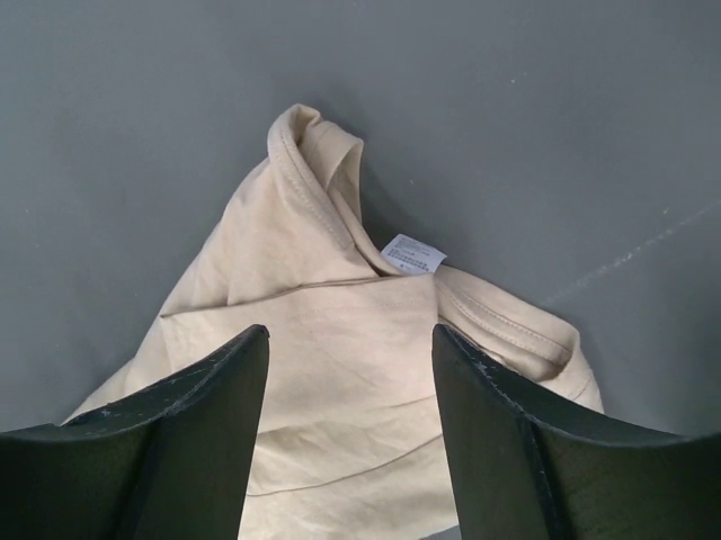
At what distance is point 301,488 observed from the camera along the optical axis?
0.293 m

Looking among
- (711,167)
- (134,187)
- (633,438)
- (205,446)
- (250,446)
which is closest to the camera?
(633,438)

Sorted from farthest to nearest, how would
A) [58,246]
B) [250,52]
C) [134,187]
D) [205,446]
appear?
[58,246]
[134,187]
[250,52]
[205,446]

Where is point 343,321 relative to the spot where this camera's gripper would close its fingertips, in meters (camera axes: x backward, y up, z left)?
(-0.105, -0.007, 0.006)

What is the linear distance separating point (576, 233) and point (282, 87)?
0.188m

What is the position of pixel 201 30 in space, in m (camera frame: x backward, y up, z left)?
(-0.275, 0.153, 0.100)

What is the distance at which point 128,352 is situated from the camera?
0.331m

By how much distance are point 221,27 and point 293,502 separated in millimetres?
310

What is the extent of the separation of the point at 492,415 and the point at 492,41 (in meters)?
0.211

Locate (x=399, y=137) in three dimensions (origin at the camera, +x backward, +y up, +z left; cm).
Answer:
(-24.9, 7.7, -2.2)

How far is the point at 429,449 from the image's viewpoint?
0.869 feet

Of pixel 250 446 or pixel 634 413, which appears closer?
pixel 250 446

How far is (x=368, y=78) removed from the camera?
0.818ft

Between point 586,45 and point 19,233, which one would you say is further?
point 19,233

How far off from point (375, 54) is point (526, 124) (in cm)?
9.2

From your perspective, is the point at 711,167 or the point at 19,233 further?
the point at 19,233

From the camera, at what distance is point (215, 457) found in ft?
0.303

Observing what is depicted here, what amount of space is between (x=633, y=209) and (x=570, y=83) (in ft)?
0.234

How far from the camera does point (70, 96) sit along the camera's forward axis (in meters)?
0.311

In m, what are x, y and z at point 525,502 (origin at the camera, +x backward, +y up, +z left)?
(-0.069, -0.036, -0.026)

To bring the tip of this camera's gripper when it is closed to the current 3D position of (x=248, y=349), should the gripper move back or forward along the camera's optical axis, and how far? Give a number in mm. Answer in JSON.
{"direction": "back", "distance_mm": 31}

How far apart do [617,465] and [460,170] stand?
21.3 centimetres

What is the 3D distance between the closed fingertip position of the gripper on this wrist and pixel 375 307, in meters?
0.092

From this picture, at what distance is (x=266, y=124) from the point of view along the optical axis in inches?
10.68

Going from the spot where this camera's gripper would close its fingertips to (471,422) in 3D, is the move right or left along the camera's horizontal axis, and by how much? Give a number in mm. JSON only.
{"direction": "right", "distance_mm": 29}

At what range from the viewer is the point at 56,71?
311 mm

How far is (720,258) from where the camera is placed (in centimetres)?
21.3
